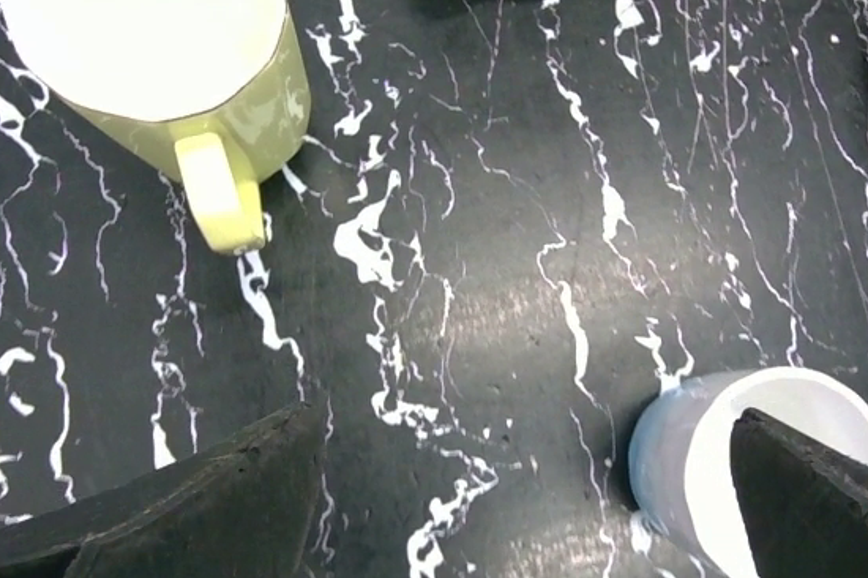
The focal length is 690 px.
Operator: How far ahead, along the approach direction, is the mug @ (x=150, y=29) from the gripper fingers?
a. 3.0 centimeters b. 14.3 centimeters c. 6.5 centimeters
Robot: b
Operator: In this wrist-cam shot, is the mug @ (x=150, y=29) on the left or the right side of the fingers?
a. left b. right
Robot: a
